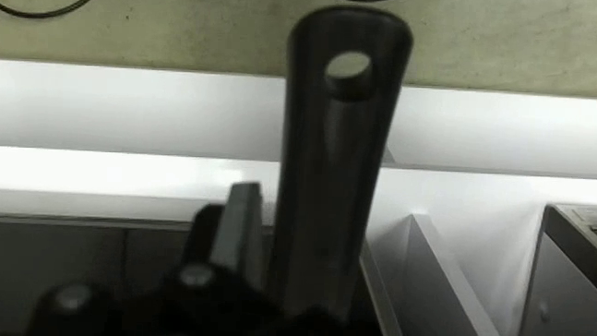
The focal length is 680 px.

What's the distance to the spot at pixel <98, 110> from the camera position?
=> about 108.2 cm
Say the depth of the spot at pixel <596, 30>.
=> about 116.6 cm
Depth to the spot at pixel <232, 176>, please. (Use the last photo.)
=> about 70.9 cm
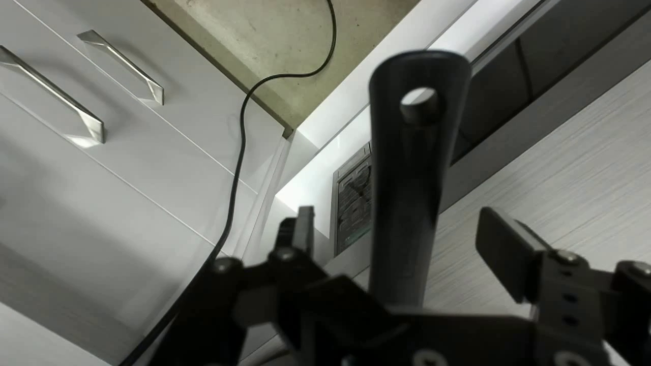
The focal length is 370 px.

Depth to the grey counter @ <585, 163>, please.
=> about 21.0 cm
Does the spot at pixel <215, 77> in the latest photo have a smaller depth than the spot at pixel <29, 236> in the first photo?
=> no
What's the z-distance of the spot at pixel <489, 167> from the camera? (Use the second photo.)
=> about 22.2 cm
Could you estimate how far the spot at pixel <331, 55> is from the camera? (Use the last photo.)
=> about 107.1 cm
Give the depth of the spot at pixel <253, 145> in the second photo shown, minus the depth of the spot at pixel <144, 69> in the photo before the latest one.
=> -19.3 cm
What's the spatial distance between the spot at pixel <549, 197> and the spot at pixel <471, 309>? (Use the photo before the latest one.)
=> about 22.9 cm
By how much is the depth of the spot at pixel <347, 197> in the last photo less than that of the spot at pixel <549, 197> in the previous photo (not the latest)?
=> 17.2 cm
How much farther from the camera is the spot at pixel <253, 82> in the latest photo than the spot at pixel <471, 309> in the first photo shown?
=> 57.6 cm
